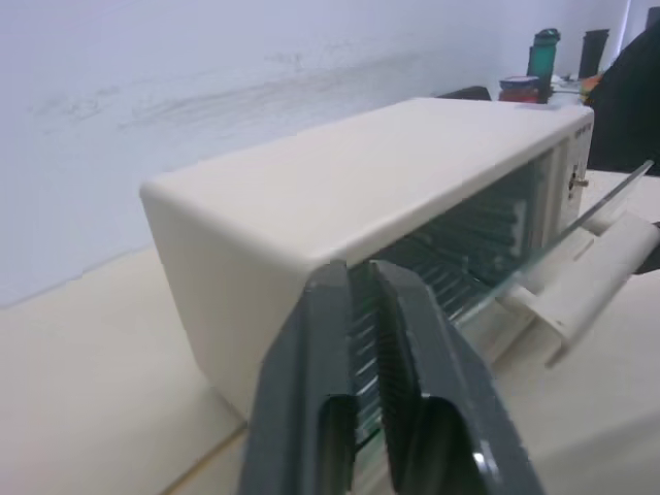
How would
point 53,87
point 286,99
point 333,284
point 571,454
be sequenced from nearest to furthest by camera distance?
1. point 333,284
2. point 571,454
3. point 53,87
4. point 286,99

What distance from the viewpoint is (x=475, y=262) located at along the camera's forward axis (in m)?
0.34

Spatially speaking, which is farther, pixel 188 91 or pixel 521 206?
pixel 188 91

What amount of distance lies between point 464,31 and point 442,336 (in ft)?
3.28

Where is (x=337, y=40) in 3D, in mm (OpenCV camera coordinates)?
(13, -358, 692)

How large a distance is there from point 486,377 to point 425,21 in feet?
2.97

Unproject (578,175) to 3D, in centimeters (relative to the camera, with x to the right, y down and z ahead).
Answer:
(19.1, -5.7, 31.0)

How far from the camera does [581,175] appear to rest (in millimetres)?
319

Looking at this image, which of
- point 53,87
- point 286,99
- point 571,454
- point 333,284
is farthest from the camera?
point 286,99

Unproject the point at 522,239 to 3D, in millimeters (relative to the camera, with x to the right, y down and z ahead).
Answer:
(144, -7, 303)

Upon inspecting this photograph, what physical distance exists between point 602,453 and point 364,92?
669 mm

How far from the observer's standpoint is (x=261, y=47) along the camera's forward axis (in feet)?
1.97

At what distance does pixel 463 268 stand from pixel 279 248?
0.24 metres

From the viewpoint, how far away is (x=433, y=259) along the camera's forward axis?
36.8cm

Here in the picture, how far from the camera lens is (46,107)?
448mm

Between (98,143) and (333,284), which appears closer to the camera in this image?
(333,284)

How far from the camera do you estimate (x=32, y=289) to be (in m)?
0.48

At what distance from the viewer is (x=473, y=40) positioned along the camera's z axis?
916 millimetres

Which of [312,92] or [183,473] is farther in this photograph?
[312,92]

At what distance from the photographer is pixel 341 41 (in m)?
0.70

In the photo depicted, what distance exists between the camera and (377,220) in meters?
0.16

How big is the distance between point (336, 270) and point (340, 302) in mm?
17

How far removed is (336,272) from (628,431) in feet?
0.97
